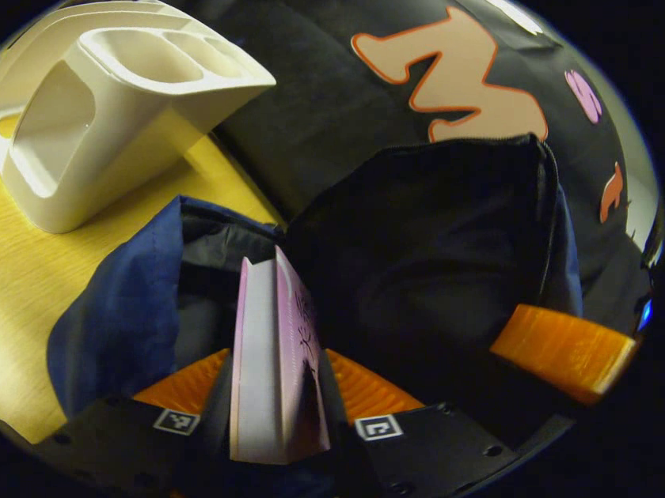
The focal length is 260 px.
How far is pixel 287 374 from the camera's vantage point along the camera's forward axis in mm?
92

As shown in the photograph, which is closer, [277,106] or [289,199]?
[277,106]

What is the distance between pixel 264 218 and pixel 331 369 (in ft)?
1.180

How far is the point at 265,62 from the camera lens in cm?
29.5

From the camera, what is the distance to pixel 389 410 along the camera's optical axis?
2.83 inches

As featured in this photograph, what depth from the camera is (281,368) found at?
92mm

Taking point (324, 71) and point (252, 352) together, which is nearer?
point (252, 352)

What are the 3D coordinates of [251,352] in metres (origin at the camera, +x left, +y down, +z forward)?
(0.035, 0.054, 0.102)

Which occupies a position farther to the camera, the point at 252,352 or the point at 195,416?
the point at 252,352

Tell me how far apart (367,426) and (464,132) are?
448 mm

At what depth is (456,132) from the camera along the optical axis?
13.45 inches

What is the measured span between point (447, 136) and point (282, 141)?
0.279 m

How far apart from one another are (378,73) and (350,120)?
0.105 m

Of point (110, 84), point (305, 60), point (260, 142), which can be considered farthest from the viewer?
point (260, 142)

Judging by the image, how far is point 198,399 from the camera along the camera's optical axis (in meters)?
0.068

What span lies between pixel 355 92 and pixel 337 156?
128 mm

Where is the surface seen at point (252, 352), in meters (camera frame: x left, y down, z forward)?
(0.035, 0.054, 0.102)

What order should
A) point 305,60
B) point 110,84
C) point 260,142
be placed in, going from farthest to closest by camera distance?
point 260,142 > point 305,60 > point 110,84

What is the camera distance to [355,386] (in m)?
0.093

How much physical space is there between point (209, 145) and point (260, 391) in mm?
424

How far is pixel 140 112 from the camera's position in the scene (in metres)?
0.074

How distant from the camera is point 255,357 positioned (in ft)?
0.326

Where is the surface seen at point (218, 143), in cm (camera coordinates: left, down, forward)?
(19.5, -21.6, 38.0)
